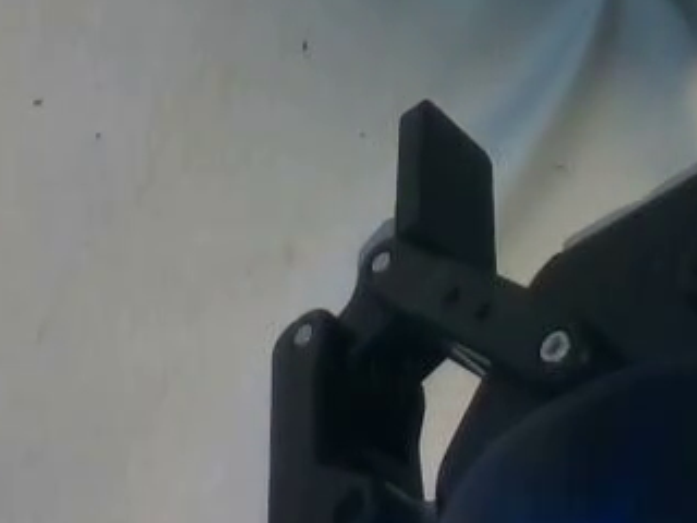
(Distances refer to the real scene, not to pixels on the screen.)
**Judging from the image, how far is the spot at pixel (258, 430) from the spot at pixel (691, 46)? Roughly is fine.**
Roughly 25 centimetres in a straight line.

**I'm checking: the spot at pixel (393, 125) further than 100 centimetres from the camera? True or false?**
False

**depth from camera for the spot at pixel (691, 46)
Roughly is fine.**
54 centimetres or so.

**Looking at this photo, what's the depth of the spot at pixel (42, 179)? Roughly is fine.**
About 52 centimetres.

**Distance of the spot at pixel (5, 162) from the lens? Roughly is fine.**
Around 51 centimetres.

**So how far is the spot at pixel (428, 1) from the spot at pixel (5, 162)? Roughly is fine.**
Roughly 17 centimetres.

